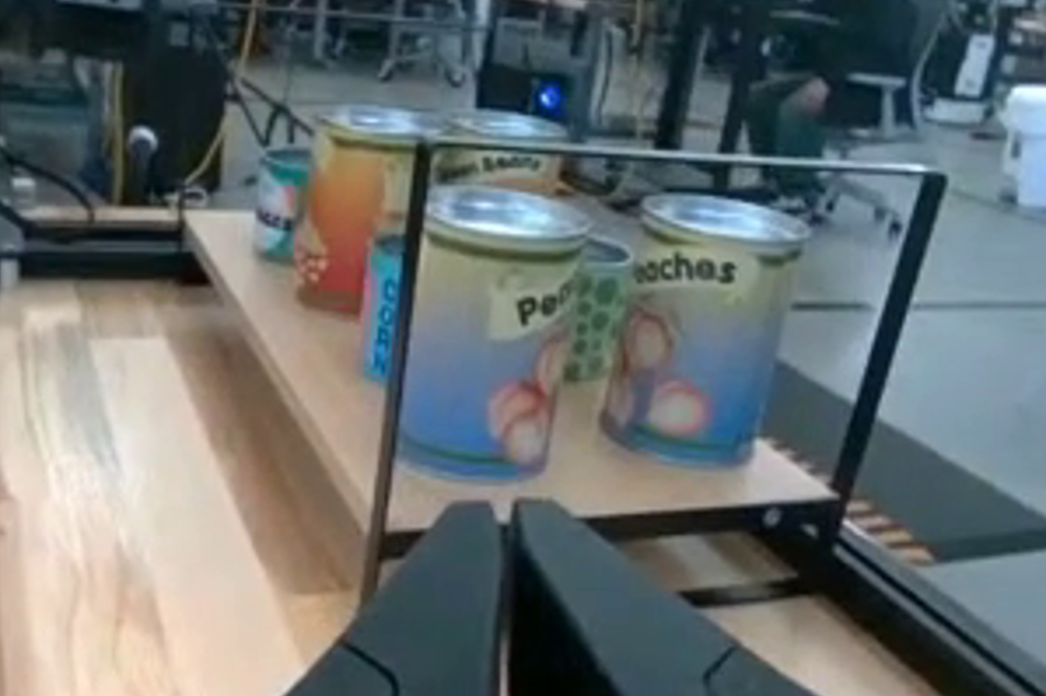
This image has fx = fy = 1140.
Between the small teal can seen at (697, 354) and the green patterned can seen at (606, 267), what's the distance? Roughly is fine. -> 54 mm
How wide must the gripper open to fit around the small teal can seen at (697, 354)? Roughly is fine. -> 62 mm
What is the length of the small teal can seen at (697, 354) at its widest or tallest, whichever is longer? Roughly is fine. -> 113 mm
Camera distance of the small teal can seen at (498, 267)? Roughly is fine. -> 407 mm
